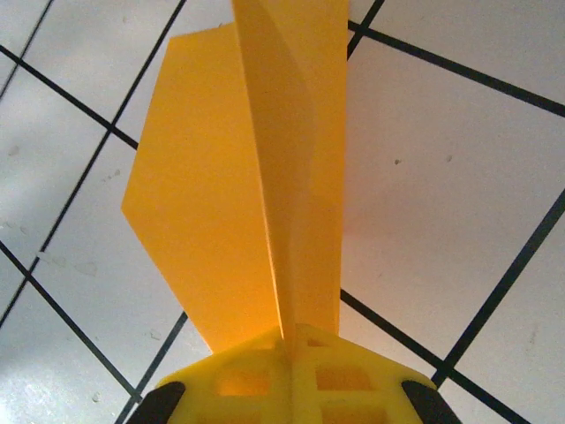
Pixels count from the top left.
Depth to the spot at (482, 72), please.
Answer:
0.133 m from the camera.
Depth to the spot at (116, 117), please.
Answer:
0.194 m from the camera.
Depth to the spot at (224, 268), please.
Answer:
0.140 m from the camera.
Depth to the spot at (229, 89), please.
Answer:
0.164 m from the camera.
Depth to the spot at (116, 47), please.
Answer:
0.200 m from the camera.
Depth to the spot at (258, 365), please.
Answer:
0.070 m from the camera.
